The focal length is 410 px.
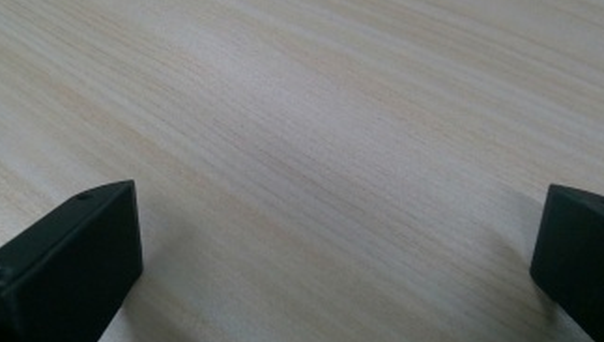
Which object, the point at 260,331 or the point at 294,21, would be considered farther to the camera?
the point at 294,21

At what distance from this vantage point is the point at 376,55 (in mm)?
128

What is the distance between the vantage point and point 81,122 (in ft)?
0.38

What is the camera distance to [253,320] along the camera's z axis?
3.72 inches

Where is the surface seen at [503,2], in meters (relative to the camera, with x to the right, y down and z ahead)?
(0.069, -0.058, 0.139)

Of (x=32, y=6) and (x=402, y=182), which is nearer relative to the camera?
(x=402, y=182)

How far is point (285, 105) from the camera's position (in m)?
0.12

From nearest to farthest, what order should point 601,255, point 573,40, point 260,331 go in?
point 601,255 → point 260,331 → point 573,40

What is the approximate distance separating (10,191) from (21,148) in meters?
0.01

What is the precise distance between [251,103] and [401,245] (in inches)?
2.28

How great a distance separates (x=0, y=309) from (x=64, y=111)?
3.27 inches

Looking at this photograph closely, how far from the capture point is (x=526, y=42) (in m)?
0.13

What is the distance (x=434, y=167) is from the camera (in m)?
0.11

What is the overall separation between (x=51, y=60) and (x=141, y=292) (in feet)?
0.27

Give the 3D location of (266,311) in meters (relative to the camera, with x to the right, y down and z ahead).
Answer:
(-0.008, 0.033, 0.095)

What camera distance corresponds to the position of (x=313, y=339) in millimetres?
93

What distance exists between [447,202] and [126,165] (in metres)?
0.09

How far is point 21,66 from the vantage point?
12.5 centimetres

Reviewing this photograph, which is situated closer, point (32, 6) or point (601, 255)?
point (601, 255)

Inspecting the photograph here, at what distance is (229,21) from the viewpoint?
5.27 inches

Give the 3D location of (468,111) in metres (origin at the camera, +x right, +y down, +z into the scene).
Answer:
(0.049, -0.018, 0.119)

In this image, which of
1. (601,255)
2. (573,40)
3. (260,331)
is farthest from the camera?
(573,40)

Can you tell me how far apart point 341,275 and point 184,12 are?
0.329ft
